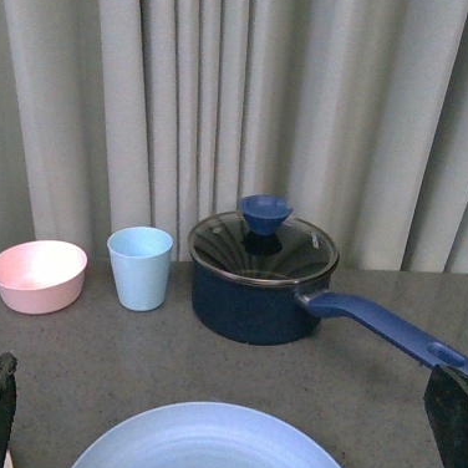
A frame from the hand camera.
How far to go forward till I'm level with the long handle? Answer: 25.1 cm.
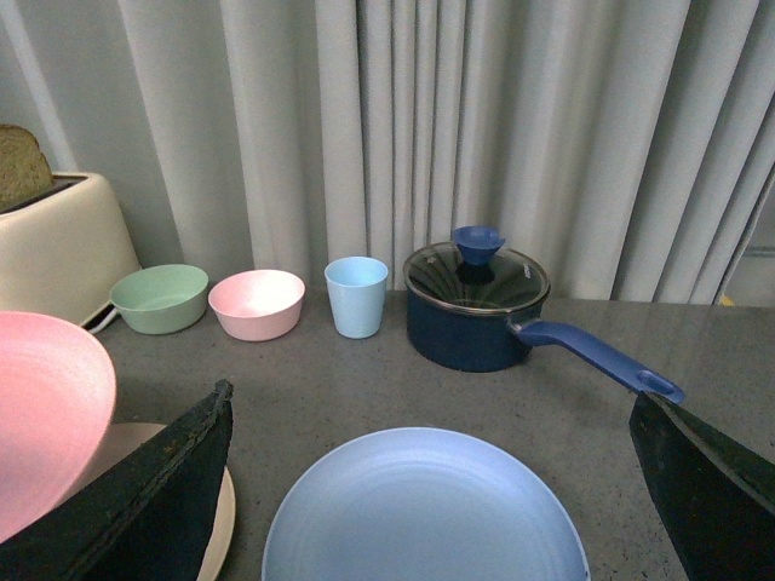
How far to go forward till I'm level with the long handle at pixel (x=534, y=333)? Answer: 31.5 cm.
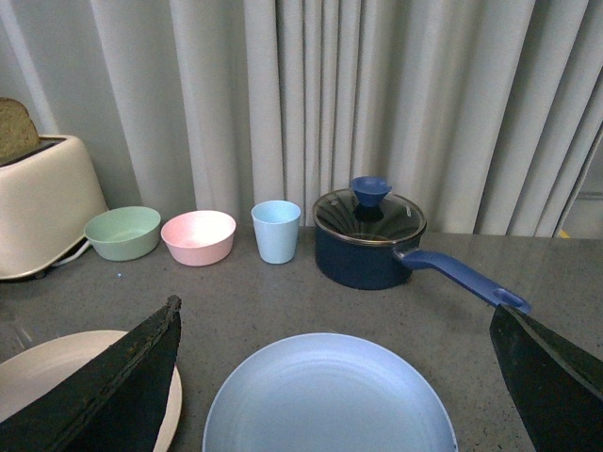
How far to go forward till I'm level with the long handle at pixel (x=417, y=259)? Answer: 31.3 cm.
